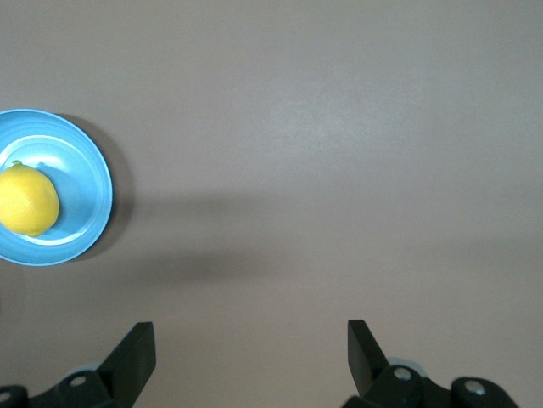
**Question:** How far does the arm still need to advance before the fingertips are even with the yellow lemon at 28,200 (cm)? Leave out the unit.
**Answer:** 22.2

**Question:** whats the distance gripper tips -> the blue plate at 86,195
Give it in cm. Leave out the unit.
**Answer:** 36.0

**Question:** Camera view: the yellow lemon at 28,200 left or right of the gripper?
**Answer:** left

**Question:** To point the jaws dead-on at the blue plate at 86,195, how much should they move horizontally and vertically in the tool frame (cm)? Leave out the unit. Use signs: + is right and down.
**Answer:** (-23.2, -4.1)

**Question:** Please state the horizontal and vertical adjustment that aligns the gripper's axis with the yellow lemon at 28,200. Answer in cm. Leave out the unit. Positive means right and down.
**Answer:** (-27.1, -4.1)

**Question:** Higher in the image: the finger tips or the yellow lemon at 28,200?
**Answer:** the yellow lemon at 28,200

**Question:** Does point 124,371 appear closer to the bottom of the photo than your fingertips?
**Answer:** yes

